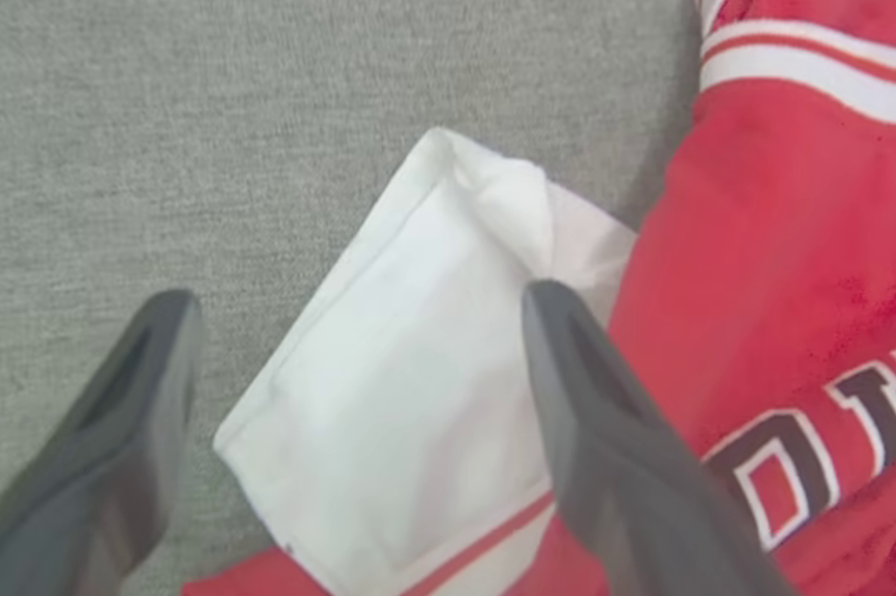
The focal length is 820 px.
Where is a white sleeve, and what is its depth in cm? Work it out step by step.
Pixel: (380, 428)
Opposite edges: (316, 578), (580, 198)
Apparent span = √((580 - 316)² + (578 - 198)²) = 463 px
Real span ≈ 10.5 cm
Depth = focal length × real span / apparent span = 820 × 10.5 / 463 = 18.6 cm
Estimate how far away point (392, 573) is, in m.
0.174
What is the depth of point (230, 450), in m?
0.177
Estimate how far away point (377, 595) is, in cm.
17.1
